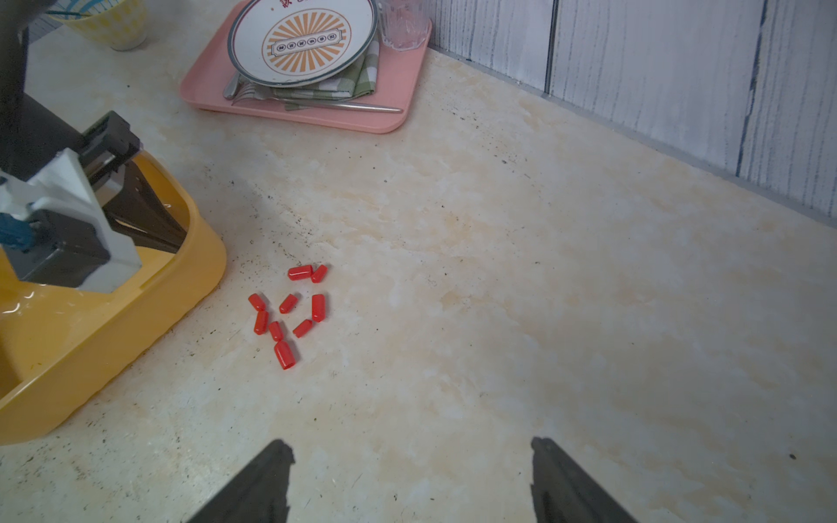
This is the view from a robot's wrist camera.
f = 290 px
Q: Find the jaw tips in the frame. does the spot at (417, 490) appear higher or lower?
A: lower
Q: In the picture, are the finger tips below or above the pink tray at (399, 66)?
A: below
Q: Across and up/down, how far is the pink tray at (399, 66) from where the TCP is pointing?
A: 0.023 meters to the left and 0.147 meters up
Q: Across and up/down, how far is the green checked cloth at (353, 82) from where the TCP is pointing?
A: 0.078 meters to the left and 0.125 meters up
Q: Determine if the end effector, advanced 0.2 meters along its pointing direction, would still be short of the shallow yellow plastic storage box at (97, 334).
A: no
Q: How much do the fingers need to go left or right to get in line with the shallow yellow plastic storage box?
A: 0.234 meters to the left
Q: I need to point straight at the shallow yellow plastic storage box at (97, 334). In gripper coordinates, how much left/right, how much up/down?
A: 0.234 meters to the left and 0.044 meters down
